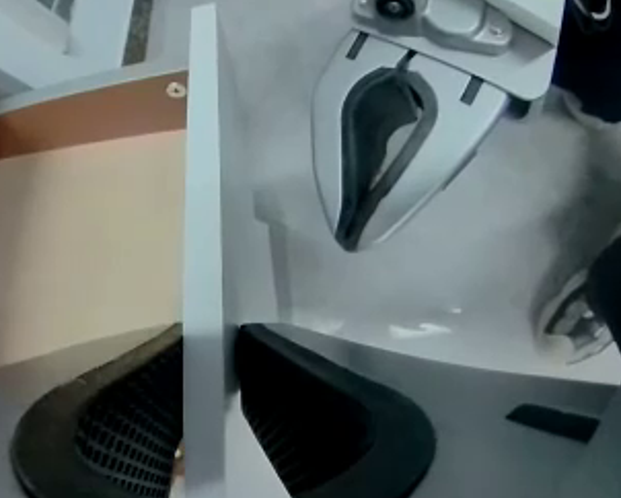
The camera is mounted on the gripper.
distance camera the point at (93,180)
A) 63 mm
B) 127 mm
B
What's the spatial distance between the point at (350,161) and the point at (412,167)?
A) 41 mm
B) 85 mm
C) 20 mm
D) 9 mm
A
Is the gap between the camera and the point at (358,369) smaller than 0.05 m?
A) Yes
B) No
B
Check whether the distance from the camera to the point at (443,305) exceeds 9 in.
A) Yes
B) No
A
